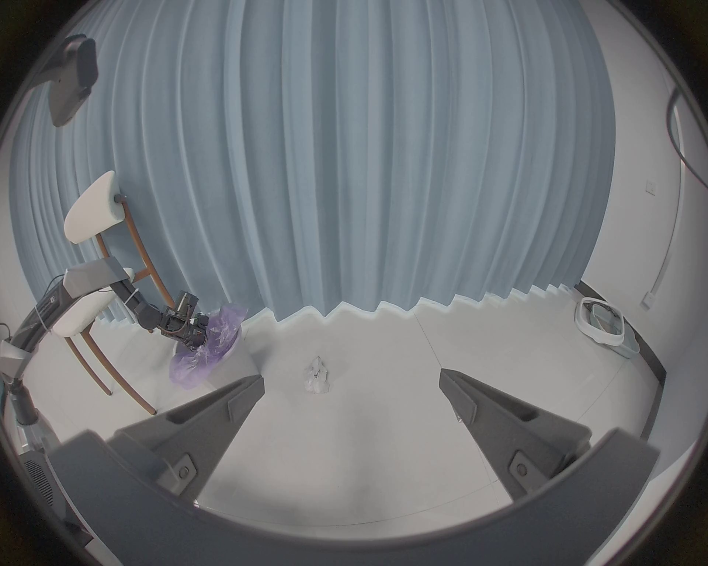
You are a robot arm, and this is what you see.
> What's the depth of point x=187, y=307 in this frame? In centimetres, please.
Roughly 40.1 centimetres.
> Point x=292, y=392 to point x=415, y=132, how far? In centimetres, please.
Around 90.8 centimetres.
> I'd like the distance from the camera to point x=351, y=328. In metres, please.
I'd say 0.771 metres.
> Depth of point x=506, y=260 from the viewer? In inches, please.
The depth is 29.5 inches.
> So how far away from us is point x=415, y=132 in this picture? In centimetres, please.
47.3 centimetres or so.
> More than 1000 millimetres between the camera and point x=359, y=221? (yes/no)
No
